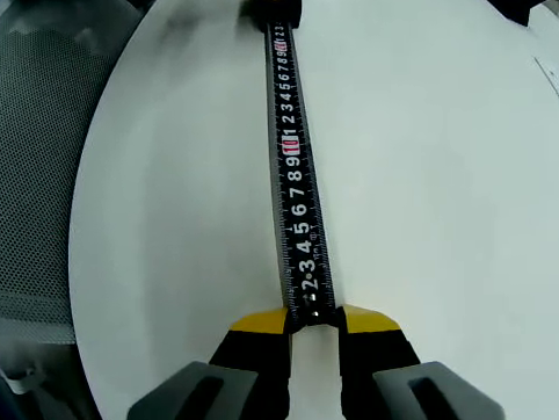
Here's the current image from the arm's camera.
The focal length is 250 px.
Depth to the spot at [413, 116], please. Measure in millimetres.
roughly 148 mm
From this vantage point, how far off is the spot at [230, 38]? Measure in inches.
roughly 7.6 in
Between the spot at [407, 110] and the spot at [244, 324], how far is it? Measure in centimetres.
roughly 16.9 cm
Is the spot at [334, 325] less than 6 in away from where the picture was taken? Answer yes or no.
yes
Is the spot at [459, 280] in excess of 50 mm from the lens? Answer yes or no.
yes
